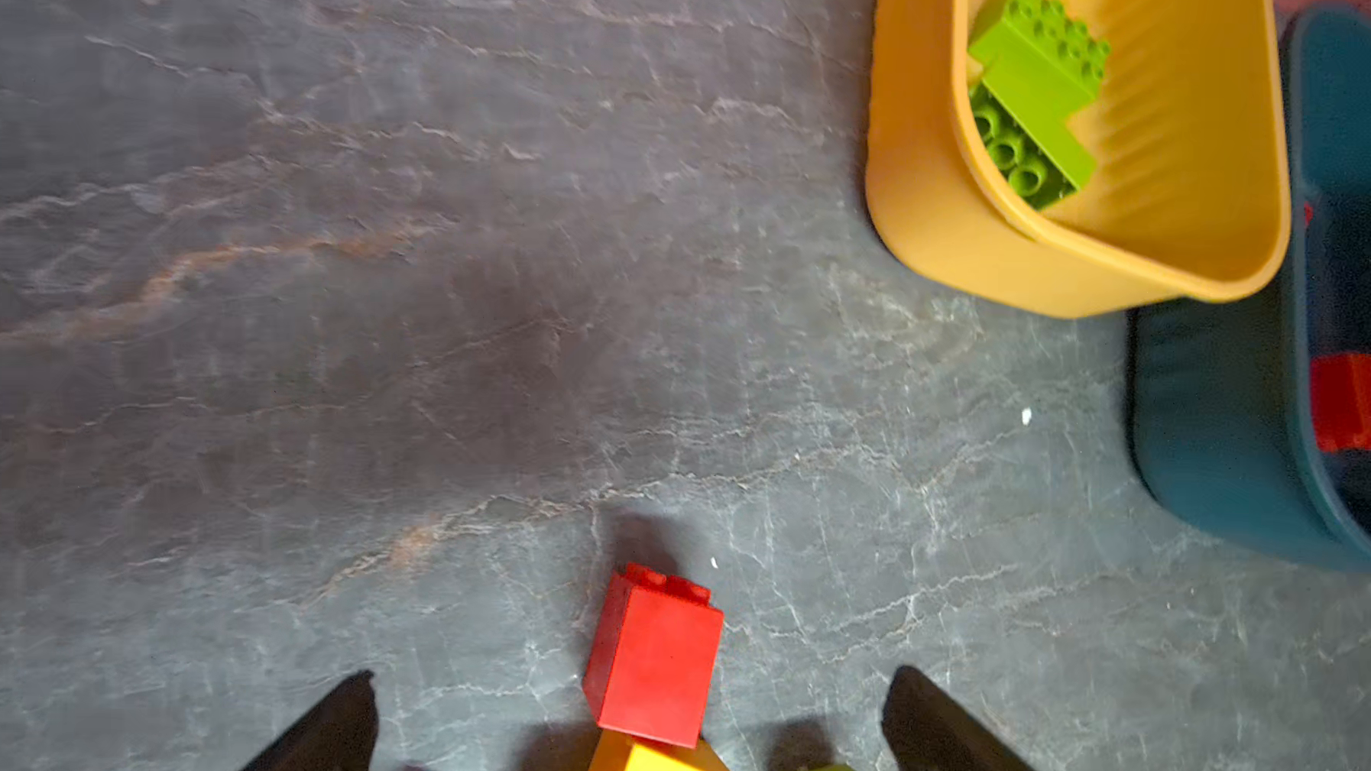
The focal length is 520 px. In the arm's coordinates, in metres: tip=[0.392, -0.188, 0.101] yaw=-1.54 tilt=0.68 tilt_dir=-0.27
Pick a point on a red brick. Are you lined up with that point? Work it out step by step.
Red brick: at (653, 658)
Going straight down, the gripper lands at: (565, 609)
Error right in the picture ≈ 0.024 m
Error up in the picture ≈ -0.009 m
Picture right, in the arm's axes = (cos(yaw), sin(yaw)) = (cos(-1.54), sin(-1.54)) = (0.031, -1.000)
Picture up, in the arm's axes = (-sin(yaw), cos(yaw)) = (1.000, 0.031)
Move = error right × picture right + error up × picture up = 0.024 × (0.031, -1.000) + (-0.009) × (1.000, 0.031) = (-0.008, -0.024) m
Goal = tip + move = (0.392, -0.188) + (-0.008, -0.024) = (0.384, -0.212) m
Length of the move = √((-0.008)² + (-0.024)²) = 0.025 m
Lined up (within 0.02 m)? 0.025 ≥ 0.02, so no
